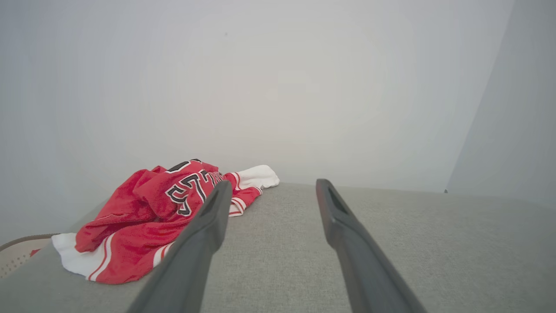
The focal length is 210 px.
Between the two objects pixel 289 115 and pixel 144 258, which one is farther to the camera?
pixel 289 115

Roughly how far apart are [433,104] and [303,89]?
1.318 ft

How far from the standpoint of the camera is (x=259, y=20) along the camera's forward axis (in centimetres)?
53.4

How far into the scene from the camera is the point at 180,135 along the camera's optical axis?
0.613 metres

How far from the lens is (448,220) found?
0.349 m

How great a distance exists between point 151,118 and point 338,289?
0.607m

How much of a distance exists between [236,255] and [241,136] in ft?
1.279

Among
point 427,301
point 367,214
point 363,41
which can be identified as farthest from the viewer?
point 363,41

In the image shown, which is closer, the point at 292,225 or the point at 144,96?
the point at 292,225

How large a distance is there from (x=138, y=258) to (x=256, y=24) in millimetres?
548

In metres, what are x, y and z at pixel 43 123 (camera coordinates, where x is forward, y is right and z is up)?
(0.576, -0.677, 0.077)

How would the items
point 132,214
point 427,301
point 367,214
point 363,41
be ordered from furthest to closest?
point 363,41
point 367,214
point 132,214
point 427,301

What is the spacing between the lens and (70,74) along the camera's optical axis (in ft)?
1.775

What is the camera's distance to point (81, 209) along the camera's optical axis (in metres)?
0.666

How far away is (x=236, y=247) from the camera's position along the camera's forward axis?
11.75 inches

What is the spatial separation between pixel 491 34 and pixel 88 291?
101.8cm

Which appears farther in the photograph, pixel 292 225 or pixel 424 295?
pixel 292 225

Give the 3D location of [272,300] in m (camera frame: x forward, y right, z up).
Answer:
(0.231, -0.006, -0.167)

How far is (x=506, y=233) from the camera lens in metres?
0.319

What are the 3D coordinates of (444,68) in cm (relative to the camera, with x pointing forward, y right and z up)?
(59.2, 48.1, 23.5)

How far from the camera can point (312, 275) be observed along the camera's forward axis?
0.841 feet

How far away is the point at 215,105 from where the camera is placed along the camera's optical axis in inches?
23.35

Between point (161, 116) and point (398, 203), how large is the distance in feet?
2.036
